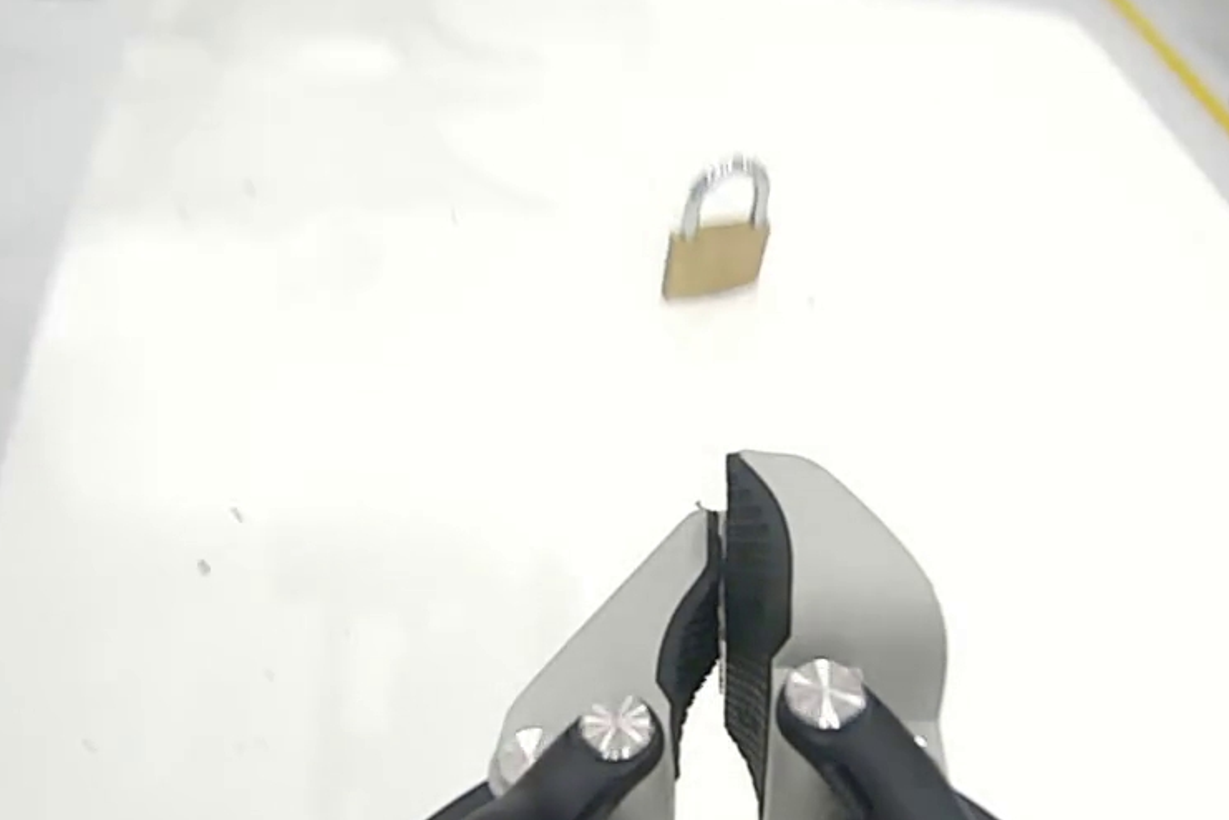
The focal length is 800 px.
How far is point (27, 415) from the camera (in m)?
0.272
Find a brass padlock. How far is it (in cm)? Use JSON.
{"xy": [722, 254], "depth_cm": 33.5}
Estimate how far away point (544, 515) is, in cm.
27.9
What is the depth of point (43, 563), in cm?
24.3
